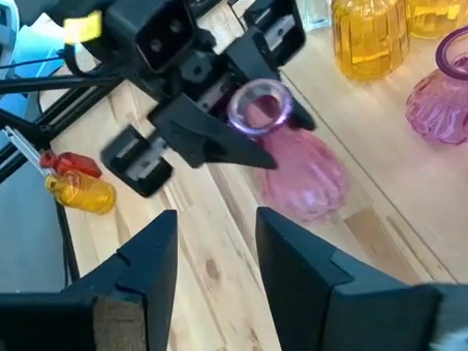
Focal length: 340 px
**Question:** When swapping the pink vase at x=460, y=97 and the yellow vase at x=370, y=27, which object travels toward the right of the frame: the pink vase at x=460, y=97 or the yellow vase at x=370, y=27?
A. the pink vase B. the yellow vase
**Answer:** B

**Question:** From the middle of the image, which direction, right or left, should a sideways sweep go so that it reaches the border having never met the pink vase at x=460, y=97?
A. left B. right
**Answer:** A

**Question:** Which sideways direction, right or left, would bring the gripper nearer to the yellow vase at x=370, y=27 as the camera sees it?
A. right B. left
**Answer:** A

